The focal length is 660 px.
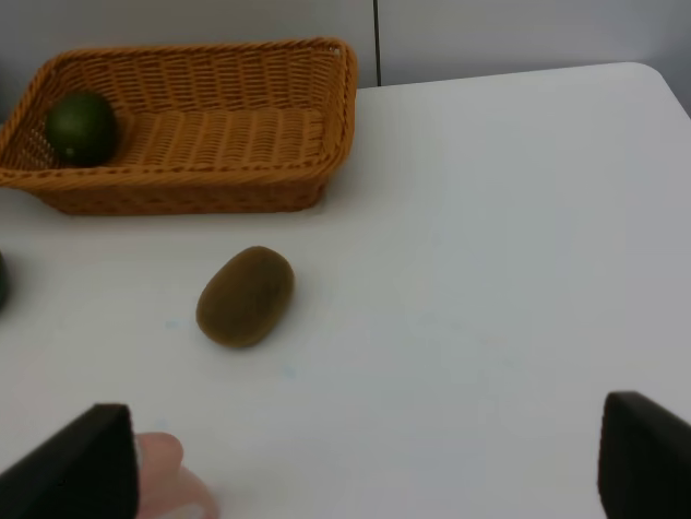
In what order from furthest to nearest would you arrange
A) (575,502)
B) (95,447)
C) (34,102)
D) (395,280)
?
(34,102)
(395,280)
(575,502)
(95,447)

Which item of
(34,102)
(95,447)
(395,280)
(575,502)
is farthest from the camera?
(34,102)

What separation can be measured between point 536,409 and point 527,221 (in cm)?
16.8

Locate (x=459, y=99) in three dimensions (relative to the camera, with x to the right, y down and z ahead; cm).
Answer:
(11.0, -15.4, 64.5)

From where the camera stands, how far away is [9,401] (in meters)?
0.453

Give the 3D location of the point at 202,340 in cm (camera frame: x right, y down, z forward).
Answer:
(-10.2, 5.8, 47.5)

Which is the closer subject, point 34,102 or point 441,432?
point 441,432

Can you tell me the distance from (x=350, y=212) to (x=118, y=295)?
0.636 feet

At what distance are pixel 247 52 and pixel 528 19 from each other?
0.879ft

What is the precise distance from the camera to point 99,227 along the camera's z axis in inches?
22.23

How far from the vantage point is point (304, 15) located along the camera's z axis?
25.22 inches

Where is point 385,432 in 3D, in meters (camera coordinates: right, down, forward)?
(0.025, 0.107, 0.413)

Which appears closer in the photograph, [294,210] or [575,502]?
[575,502]

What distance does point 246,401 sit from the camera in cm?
43.7

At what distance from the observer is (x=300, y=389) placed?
43.9cm

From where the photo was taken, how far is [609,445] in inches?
4.69

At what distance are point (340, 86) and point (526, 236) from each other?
0.672ft

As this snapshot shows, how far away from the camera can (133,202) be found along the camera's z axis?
0.553 m

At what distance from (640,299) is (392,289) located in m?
0.172

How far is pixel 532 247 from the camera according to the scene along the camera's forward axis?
50.7 cm

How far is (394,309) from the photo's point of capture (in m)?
0.477

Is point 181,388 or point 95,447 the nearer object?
point 95,447

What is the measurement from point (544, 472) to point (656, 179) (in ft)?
0.925
